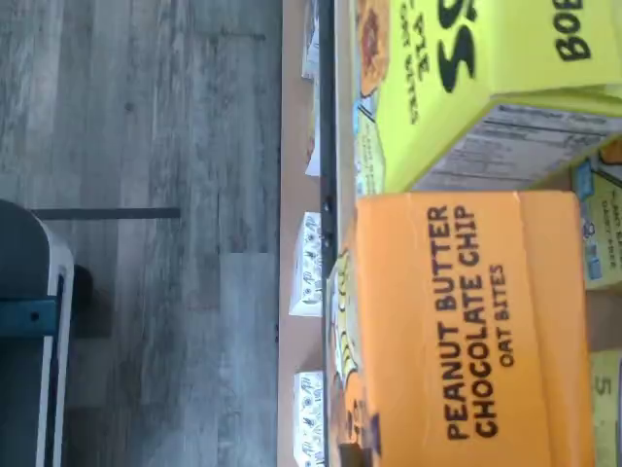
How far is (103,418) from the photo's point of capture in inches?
36.69

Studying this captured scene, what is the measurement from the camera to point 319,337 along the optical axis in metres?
0.931

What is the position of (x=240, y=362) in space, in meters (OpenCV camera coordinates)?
(-0.131, 0.197, 0.977)

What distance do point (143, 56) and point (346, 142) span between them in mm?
900

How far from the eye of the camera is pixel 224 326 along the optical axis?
0.987 metres

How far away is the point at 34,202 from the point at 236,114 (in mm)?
379

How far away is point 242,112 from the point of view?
3.549 ft

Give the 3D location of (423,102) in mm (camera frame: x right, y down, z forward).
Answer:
(35, -48, 200)

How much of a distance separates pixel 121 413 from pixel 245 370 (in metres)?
0.203

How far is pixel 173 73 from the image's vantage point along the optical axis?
1.084m

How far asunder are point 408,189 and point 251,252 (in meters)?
0.815

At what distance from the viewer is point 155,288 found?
0.989 metres

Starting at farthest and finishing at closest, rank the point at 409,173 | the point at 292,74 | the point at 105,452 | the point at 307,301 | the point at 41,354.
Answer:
the point at 292,74, the point at 105,452, the point at 307,301, the point at 41,354, the point at 409,173

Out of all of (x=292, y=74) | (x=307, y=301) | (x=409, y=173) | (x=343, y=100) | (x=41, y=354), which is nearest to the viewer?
(x=409, y=173)

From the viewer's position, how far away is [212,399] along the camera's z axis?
0.958 m

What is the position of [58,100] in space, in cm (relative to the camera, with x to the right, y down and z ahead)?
(-46.3, -25.5, 104.9)

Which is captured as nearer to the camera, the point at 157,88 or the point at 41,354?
the point at 41,354

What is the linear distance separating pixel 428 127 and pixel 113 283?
0.882 metres

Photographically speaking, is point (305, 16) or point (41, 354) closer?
point (41, 354)

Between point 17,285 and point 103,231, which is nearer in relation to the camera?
point 17,285

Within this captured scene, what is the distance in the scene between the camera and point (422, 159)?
0.201 m

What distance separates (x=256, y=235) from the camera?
103.1cm

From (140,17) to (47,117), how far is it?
25.4 cm
